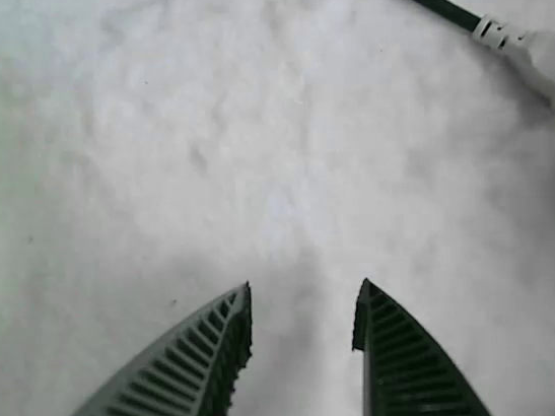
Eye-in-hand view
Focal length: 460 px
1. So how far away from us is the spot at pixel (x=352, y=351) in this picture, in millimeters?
Maybe 125 millimeters.
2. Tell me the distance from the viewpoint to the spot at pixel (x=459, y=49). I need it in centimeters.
About 13.6 centimeters from the camera.
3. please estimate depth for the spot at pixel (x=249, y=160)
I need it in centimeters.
Approximately 13.3 centimeters.
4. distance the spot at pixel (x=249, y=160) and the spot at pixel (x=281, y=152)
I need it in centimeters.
1.0 centimeters
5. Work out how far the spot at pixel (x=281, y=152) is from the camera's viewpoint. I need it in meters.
Estimated at 0.133 meters.
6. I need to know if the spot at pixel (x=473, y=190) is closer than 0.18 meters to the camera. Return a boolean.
True
